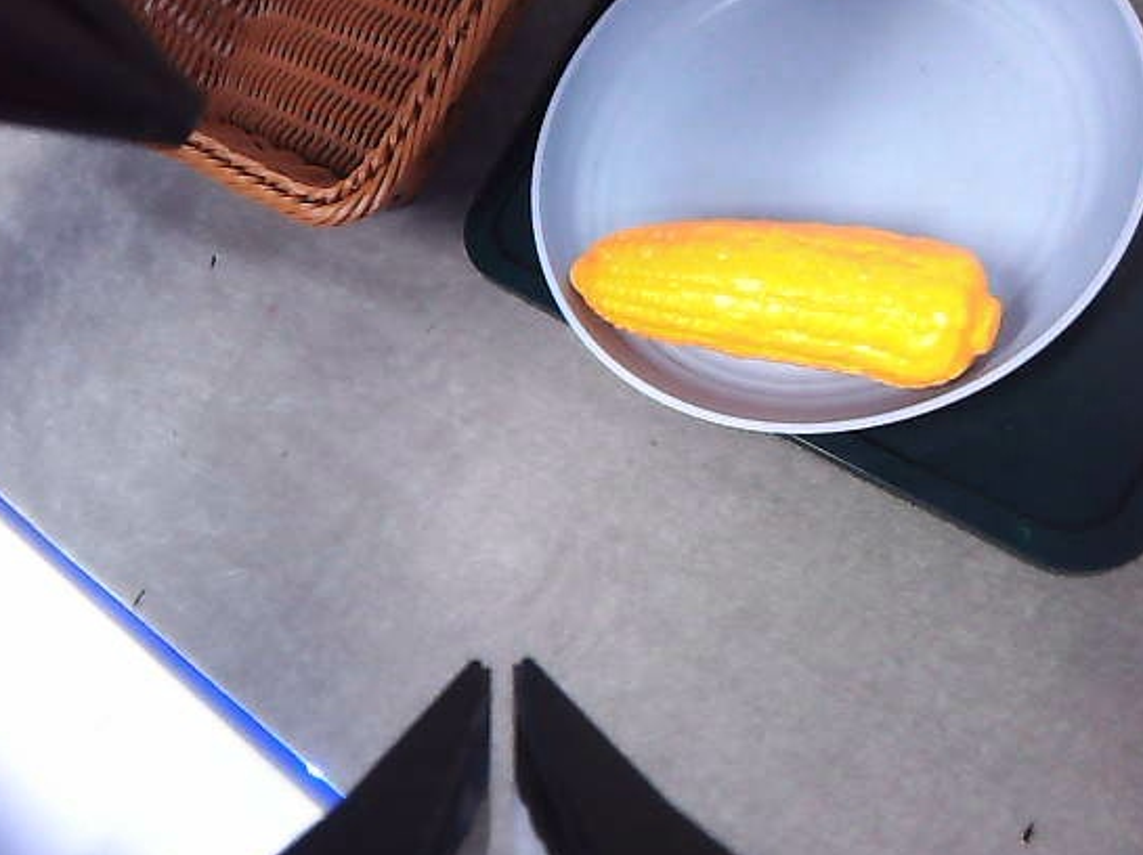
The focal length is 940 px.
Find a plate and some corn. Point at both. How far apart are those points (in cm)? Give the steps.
Plate: at (816, 86), depth ≈ 34.9 cm
Corn: at (785, 302), depth ≈ 29.1 cm
Offset across the image ≈ 9.3 cm
Depth offset = 34.9 − 29.1 = 5.8 cm
Distance = √(offset across the image² + depth offset²) = √(9.3² + 5.8²) = 11.0 cm
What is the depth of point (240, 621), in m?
0.394
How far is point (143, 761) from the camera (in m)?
0.390
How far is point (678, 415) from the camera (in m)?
0.346
